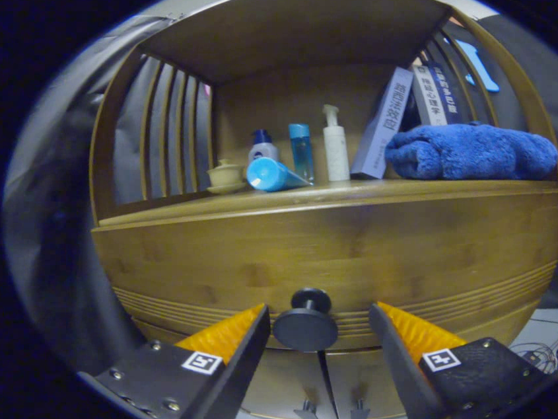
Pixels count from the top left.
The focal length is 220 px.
Q: What depth would a depth sensor at the camera report for the spot at pixel (x=251, y=328)?
A: approx. 107 millimeters
Q: What depth would a depth sensor at the camera report for the spot at pixel (x=422, y=77)?
A: approx. 245 millimeters
Q: What depth would a depth sensor at the camera report for the spot at pixel (x=279, y=207)?
A: approx. 142 millimeters
Q: What depth would a depth sensor at the camera report for the spot at pixel (x=448, y=195)?
A: approx. 114 millimeters
Q: What depth would a depth sensor at the camera report for the spot at pixel (x=247, y=155)?
A: approx. 516 millimeters
